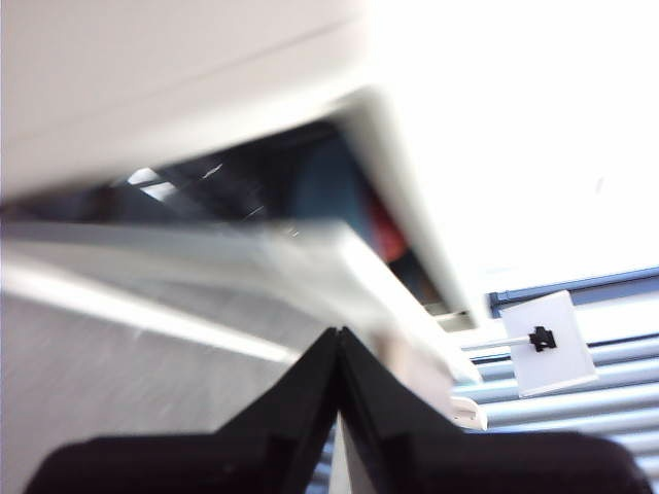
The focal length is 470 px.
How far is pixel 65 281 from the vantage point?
22.2cm

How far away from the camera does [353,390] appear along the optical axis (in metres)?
0.10

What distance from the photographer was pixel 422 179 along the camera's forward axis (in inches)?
7.49

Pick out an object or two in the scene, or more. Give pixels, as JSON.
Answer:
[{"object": "apple", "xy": [385, 231]}, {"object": "blue bowl", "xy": [324, 185]}]

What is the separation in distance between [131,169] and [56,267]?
0.304 feet

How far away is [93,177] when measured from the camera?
5.87 inches

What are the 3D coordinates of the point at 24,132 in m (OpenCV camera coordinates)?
(-0.091, -0.034, 0.137)

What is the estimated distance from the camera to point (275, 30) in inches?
4.49

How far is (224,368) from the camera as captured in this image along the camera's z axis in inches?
15.73

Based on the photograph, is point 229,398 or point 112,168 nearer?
point 112,168

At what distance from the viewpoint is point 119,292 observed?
24.5cm

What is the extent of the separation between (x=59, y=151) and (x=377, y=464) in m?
0.12

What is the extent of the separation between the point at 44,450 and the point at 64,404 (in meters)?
0.02

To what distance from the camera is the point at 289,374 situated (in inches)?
3.98

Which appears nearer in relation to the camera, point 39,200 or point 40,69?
point 40,69

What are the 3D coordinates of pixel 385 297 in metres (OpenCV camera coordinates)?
(0.024, 0.025, 0.233)

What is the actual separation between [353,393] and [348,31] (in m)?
0.08
